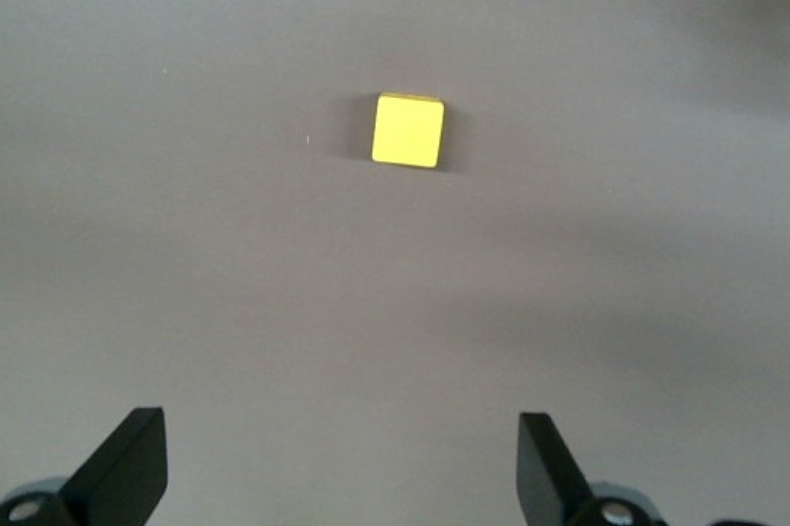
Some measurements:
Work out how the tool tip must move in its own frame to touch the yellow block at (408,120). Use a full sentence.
The hand-frame displacement from the fingertips to the yellow block at (408,120) is 30 mm to the right, 92 mm up and 304 mm forward.

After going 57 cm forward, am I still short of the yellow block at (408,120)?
No.

